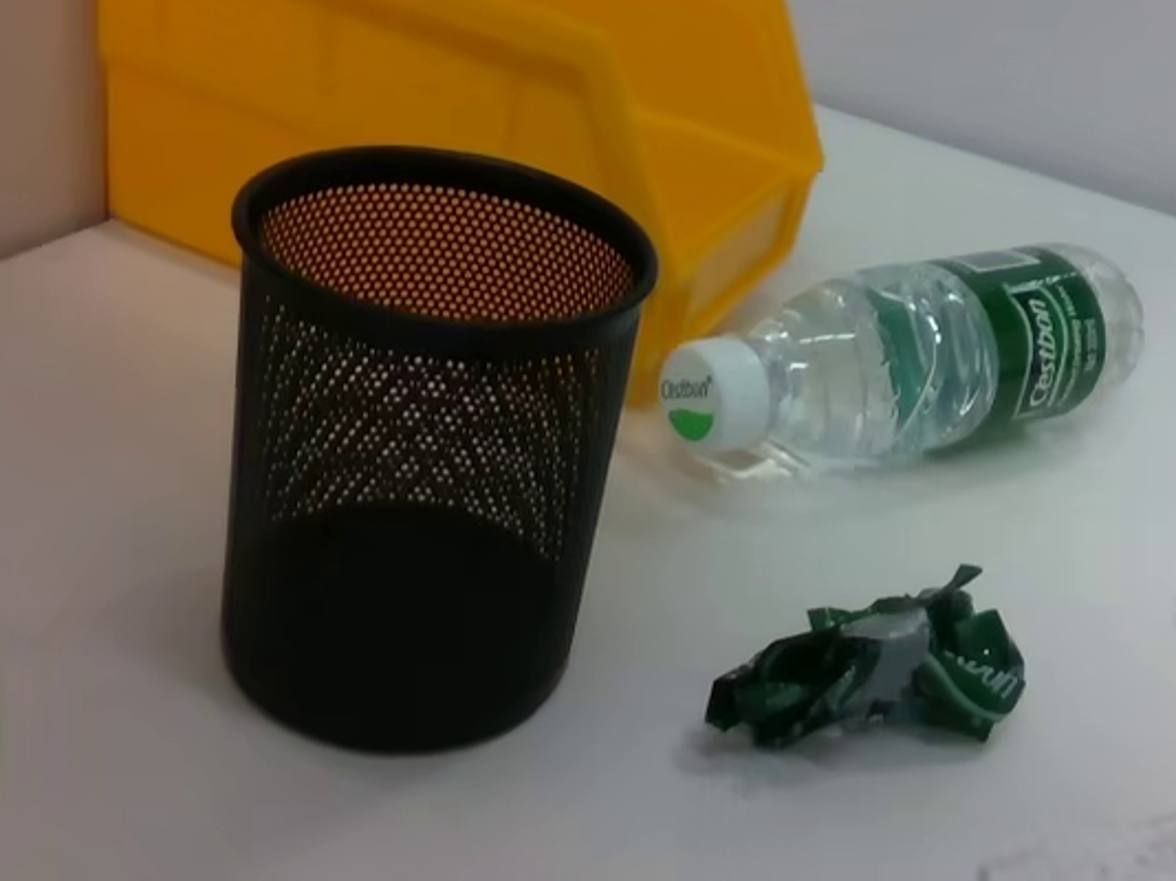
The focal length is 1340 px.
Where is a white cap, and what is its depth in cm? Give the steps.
Pixel: (716, 406)
Opposite edges: (706, 339), (724, 450)
Span in pixels = sqrt((724 - 706)^2 + (450 - 339)^2) = 112 px
Physical span: about 3.1 cm
Depth = focal length * physical span / span in pixels = 1340 * 3.1 / 112 = 37.1 cm
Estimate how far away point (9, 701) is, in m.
0.273
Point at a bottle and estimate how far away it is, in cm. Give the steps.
Pixel: (899, 362)
Opposite edges: (875, 266), (928, 450)
Span in pixels = sqrt((928 - 875)^2 + (450 - 266)^2) = 191 px
Physical span: about 5.9 cm
Depth = focal length * physical span / span in pixels = 1340 * 5.9 / 191 = 41.4 cm
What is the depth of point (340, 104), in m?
0.398
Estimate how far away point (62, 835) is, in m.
0.247
